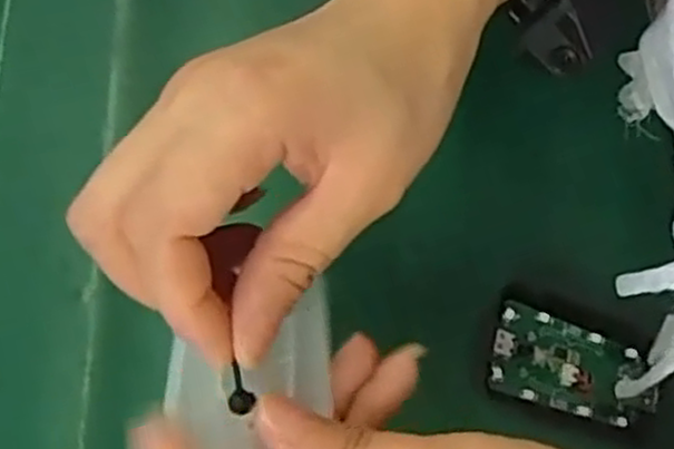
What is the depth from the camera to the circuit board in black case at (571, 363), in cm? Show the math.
Edges: (490, 347), (657, 396)
Real size across the view ≈ 6.3 cm
Size in pixels = √((657 − 490)² + (396 − 347)²) = 174 px
Focal length ≈ 820 px
Depth = focal length × real size / size in pixels = 820 × 6.3 / 174 = 29.7 cm
